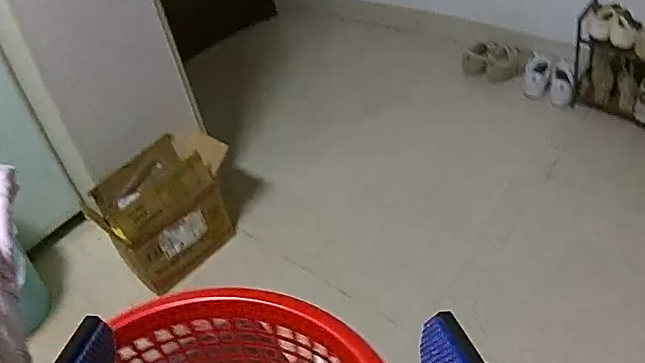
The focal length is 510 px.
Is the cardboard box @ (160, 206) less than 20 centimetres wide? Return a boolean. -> False
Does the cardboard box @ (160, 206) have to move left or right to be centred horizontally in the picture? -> Right
